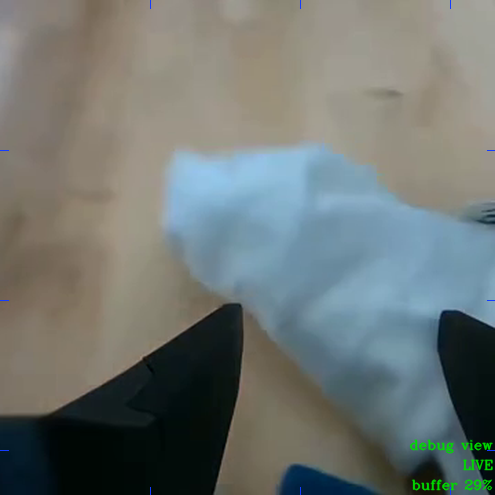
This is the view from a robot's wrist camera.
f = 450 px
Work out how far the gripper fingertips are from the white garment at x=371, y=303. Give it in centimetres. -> That's about 2.0 centimetres.
